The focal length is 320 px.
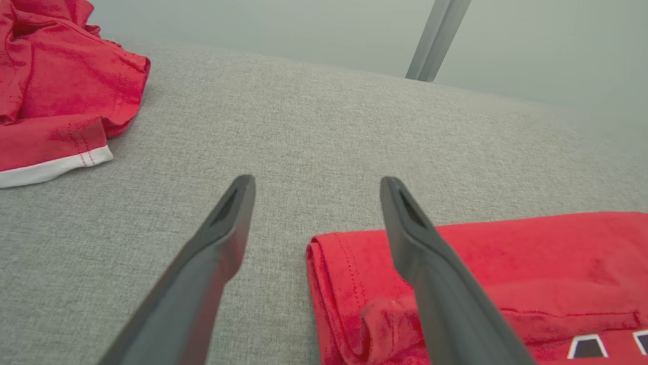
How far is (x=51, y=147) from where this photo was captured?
0.178m

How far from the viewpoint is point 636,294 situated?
19.9cm

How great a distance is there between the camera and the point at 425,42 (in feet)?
2.234

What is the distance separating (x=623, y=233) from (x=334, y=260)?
0.236m

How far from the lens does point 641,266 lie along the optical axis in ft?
0.726

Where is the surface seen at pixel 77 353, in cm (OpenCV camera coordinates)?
(-11.2, 7.8, 13.3)

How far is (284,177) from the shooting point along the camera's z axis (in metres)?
0.227

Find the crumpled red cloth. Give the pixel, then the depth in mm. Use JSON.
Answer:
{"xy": [8, 76], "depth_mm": 197}

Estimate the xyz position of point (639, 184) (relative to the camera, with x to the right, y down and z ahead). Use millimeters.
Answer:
(328, 2, 332)

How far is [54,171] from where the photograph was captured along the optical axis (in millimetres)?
183

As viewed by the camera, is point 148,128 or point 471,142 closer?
point 148,128

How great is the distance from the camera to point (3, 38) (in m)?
0.194

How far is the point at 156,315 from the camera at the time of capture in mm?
60

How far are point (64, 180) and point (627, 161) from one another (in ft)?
1.795

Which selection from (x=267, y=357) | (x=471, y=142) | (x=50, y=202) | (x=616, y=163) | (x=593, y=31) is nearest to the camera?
(x=267, y=357)

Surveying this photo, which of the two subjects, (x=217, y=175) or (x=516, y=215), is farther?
(x=516, y=215)

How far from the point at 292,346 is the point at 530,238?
0.576 ft

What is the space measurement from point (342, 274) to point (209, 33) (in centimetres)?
65.2
